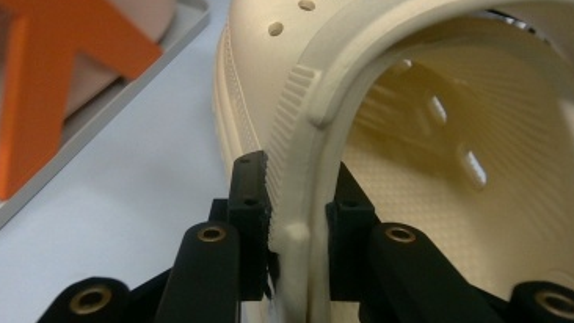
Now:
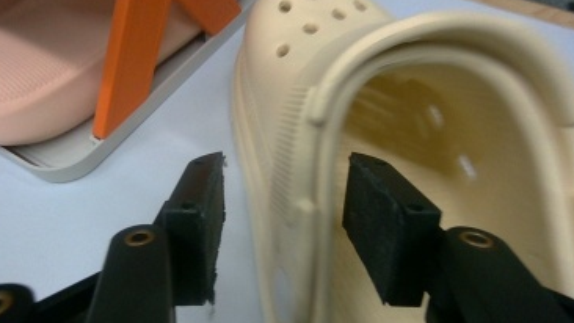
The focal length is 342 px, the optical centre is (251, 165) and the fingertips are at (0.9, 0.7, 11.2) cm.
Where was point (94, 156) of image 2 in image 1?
out of view
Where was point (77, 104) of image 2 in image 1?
out of view
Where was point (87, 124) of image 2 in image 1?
out of view
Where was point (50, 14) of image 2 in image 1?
out of view
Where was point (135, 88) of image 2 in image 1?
[41, 142]
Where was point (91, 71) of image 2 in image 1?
out of view
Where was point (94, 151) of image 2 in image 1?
out of view
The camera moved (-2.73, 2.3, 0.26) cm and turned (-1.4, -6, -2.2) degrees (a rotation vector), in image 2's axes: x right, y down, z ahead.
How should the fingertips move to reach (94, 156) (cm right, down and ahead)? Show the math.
In image 1: out of view, so can't triangulate
Depth ≈ 17.9 cm
Right of the camera = (x - centre x) × depth / focal length = (94 - 251) × 17.9 / 342 = -8.2 cm
Down from the camera = (y - centre y) × depth / focal length = (156 - 165) × 17.9 / 342 = -0.5 cm
From the fingertips = (right, down, depth) - fingertips = (-8.2, -0.5, 17.9) - (0.9, 0.7, 11.2) = (-9.1, -1.2, 6.7) cm
If I closed now, would that point be between the fingertips? no
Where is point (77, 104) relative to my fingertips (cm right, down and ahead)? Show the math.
In image 1: out of view, so can't triangulate
Depth ≈ 17.8 cm
Right of the camera = (x - centre x) × depth / focal length = (77 - 251) × 17.8 / 342 = -9.1 cm
Down from the camera = (y - centre y) × depth / focal length = (104 - 165) × 17.8 / 342 = -3.2 cm
From the fingertips = (right, down, depth) - fingertips = (-9.1, -3.2, 17.8) - (0.9, 0.7, 11.2) = (-10.0, -3.9, 6.6) cm
If I closed now, would that point be between the fingertips? no
